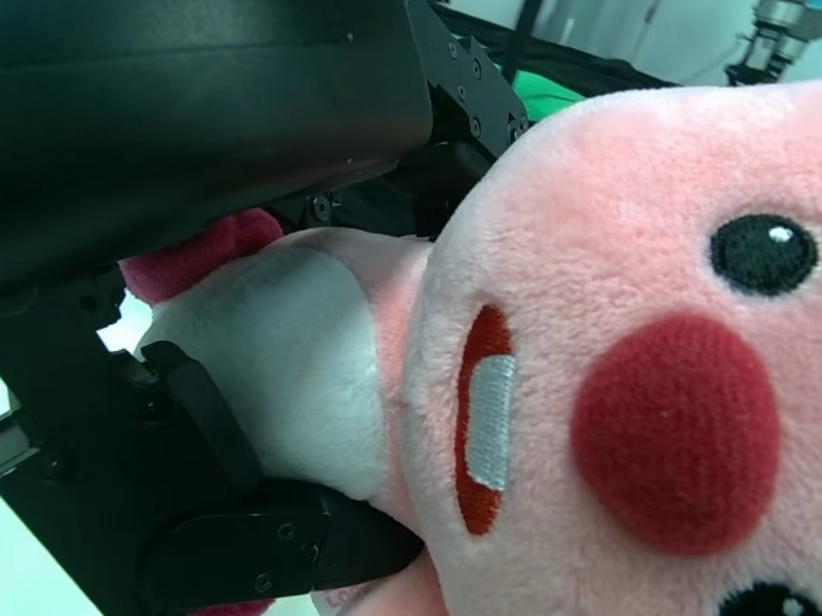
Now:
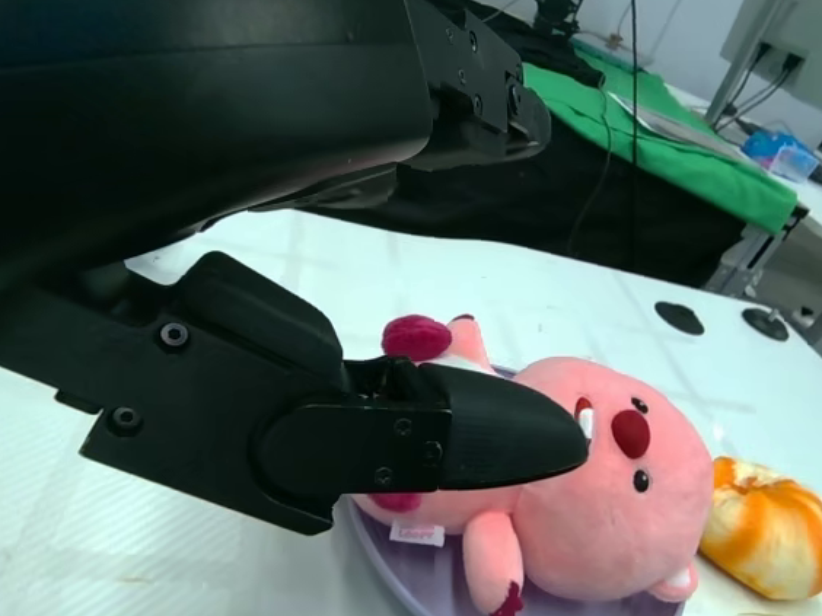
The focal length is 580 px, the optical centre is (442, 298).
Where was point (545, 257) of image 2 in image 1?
hidden
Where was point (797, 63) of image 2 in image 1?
out of view
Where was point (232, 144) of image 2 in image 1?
on the gripper
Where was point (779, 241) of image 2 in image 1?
out of view
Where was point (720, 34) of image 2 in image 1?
out of view
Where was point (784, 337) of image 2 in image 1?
out of view
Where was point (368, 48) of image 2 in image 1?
on the gripper
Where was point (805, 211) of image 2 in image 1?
out of view
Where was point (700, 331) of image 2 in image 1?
out of view
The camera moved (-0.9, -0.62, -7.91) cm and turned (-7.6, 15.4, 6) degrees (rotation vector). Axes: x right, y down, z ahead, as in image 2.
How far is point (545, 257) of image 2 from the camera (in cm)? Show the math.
In image 1: hidden, so can't triangulate
Estimated depth: about 64.8 cm
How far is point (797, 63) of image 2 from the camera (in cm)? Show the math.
In image 1: out of view, so can't triangulate
Estimated depth: about 126.2 cm
